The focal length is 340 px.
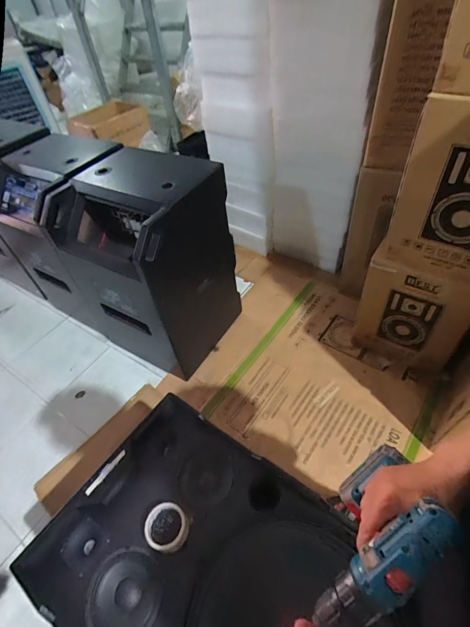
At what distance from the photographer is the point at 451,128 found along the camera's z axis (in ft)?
2.895

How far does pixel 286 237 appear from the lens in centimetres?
199.1

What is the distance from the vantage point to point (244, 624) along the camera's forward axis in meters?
0.677

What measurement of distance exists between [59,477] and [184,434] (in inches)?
28.07

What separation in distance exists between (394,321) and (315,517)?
3.031 feet

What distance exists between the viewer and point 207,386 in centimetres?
158.2

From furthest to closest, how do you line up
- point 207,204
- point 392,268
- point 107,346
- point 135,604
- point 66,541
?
point 107,346, point 207,204, point 392,268, point 66,541, point 135,604

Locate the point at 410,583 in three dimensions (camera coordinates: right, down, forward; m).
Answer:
(0.164, 0.253, 0.315)

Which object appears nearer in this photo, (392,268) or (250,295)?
(392,268)

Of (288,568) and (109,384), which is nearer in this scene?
(288,568)

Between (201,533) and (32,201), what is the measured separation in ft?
4.631

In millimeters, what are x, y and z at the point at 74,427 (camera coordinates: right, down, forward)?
(-731, 520, 1527)

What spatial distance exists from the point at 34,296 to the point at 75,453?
1169mm

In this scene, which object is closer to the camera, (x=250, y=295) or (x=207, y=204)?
(x=207, y=204)

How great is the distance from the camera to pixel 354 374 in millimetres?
1573

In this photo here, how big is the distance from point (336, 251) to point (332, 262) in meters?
0.091

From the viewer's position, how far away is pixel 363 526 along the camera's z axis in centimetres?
39.0

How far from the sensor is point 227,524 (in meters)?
0.775

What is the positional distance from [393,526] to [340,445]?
1.106m

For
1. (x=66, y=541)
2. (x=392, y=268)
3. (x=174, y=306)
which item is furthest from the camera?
(x=174, y=306)

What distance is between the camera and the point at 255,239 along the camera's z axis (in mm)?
2136

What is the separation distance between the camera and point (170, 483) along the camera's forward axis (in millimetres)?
853

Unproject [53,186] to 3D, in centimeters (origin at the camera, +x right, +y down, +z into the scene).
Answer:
(-69.8, -48.8, 128.8)
